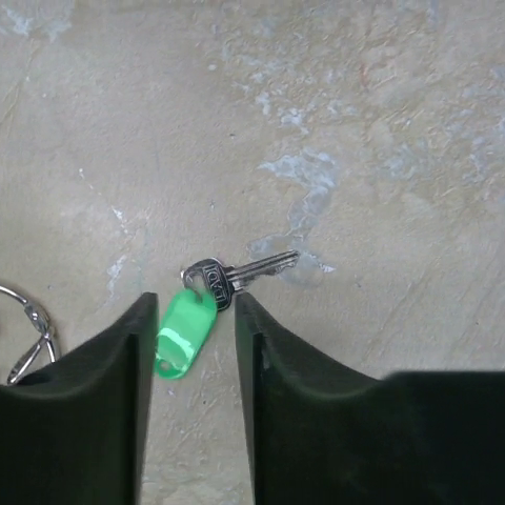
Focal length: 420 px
tool tip to the silver key at (244,271) along axis	31 mm
the silver key at (244,271) side relative to gripper (left/right)	right
gripper tip distance to the green tag at (183,334)	43 mm
